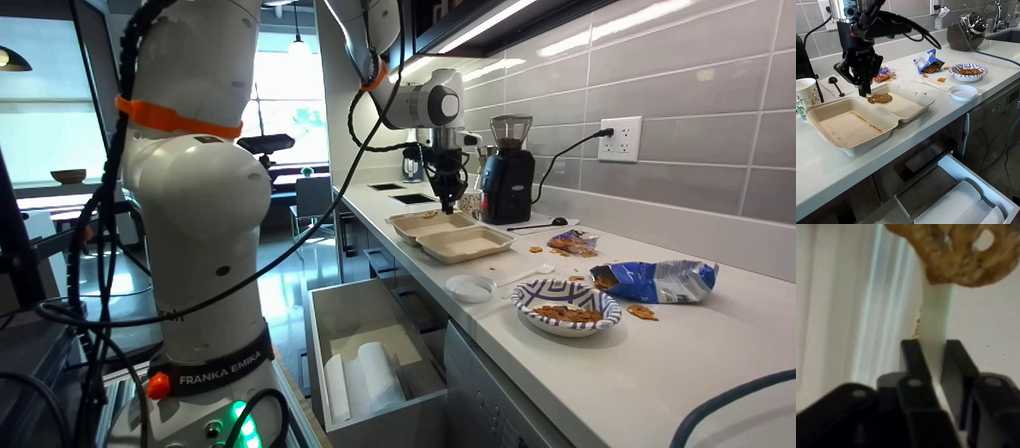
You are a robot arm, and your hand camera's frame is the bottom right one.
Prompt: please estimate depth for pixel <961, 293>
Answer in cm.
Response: about 24.9 cm

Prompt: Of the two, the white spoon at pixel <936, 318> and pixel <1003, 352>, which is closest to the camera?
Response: the white spoon at pixel <936, 318>

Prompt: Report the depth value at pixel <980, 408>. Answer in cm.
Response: about 12.2 cm

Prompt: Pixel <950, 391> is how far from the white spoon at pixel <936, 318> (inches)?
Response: about 1.2 in

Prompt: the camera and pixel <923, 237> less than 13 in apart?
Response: yes

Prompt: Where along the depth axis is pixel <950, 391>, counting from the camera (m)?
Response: about 0.156 m

